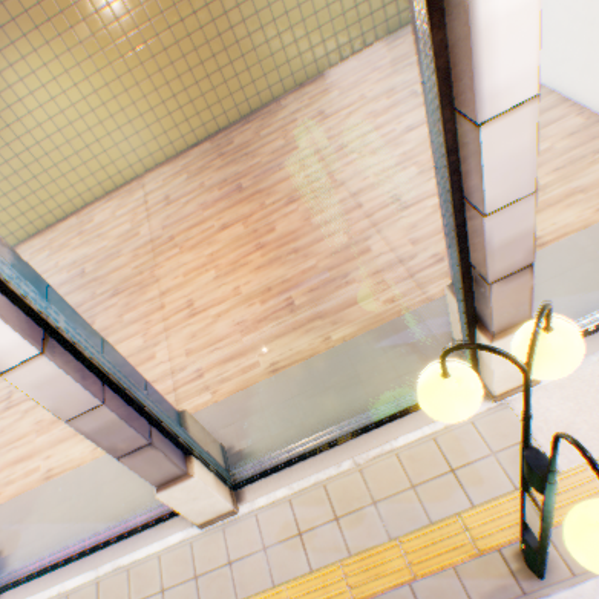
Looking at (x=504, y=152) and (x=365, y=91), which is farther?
(x=365, y=91)

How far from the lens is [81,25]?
814 centimetres

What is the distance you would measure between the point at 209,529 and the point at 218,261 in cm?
390

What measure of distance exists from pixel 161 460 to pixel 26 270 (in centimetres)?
168

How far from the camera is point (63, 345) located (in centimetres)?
288

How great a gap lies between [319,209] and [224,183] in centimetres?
223

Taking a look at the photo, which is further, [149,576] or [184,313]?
[184,313]

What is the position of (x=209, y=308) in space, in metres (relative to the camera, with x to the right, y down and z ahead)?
(-1.22, 0.14, 6.48)

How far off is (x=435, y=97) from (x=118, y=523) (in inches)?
181

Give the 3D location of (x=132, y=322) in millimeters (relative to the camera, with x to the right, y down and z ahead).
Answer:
(-2408, 344, 6859)

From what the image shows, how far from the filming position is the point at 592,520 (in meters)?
1.80

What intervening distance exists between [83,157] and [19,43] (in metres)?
1.92

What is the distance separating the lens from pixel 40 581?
14.7ft

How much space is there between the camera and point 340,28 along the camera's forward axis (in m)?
9.45

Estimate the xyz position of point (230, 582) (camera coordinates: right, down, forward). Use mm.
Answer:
(-593, 2445, 3903)

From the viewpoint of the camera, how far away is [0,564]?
476cm

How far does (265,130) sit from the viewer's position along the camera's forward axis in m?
9.24

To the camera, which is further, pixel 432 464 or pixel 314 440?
pixel 314 440

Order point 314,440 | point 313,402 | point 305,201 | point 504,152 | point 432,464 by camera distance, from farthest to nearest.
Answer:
point 305,201, point 313,402, point 314,440, point 432,464, point 504,152

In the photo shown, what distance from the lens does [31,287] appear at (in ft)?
9.48

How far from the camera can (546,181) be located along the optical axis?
596 centimetres

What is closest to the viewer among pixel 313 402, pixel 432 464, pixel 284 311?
pixel 432 464

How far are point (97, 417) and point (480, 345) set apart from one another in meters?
2.42
